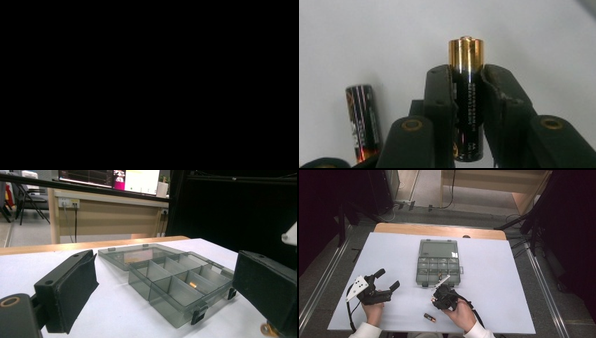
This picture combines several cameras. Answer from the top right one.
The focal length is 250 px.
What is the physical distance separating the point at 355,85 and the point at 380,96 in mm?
16

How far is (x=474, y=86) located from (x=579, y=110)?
0.07 metres

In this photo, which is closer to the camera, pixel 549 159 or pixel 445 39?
pixel 549 159

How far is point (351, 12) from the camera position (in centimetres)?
15.2

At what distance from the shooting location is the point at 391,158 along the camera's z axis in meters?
0.06

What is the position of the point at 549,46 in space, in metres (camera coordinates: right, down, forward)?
(0.054, -0.020, 0.132)

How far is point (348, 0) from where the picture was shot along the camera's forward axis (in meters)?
0.15

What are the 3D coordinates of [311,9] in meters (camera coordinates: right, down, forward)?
(-0.085, -0.046, 0.156)

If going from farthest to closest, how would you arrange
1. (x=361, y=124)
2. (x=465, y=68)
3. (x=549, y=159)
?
1. (x=361, y=124)
2. (x=465, y=68)
3. (x=549, y=159)

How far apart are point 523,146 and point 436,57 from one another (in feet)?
0.25

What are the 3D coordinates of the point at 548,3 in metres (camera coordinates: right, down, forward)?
(0.054, -0.043, 0.135)

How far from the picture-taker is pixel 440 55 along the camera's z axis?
0.461 feet

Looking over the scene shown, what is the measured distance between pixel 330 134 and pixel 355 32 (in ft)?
0.20

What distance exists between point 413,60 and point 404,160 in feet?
0.29

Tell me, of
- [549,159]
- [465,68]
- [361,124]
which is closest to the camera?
[549,159]

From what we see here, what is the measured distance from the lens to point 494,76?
0.302ft

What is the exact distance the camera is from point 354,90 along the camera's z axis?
13.1 cm

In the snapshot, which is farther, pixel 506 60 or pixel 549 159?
pixel 506 60

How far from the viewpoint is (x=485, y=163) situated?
130mm

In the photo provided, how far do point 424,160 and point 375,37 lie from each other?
10.5 cm

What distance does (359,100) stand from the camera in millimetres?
131

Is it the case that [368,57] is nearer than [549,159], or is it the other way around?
[549,159]

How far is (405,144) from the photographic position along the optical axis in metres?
0.07
